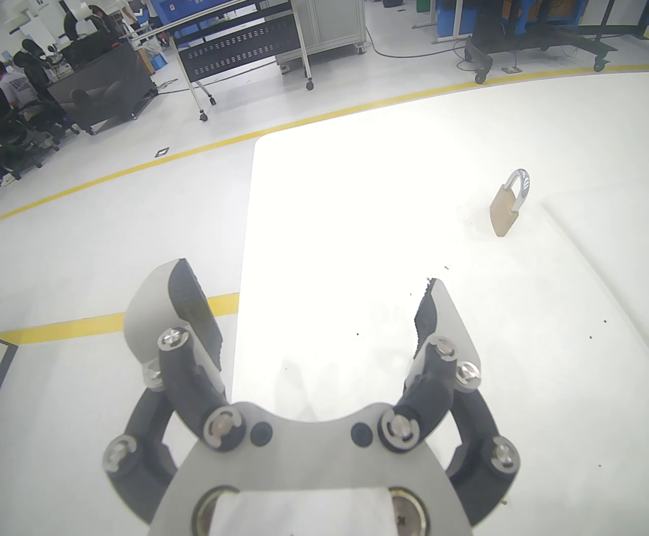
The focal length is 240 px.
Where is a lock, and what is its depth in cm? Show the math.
Location: (504, 213)
Endpoints: (493, 230), (525, 170)
Apparent size = √((525 - 493)² + (230 - 170)²) = 68 px
Real size ≈ 6.5 cm
Distance from the camera = focal length · real size / apparent size = 240 · 6.5 / 68 = 22.9 cm
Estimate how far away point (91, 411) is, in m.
0.938
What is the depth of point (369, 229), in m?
0.295
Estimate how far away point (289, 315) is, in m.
0.256
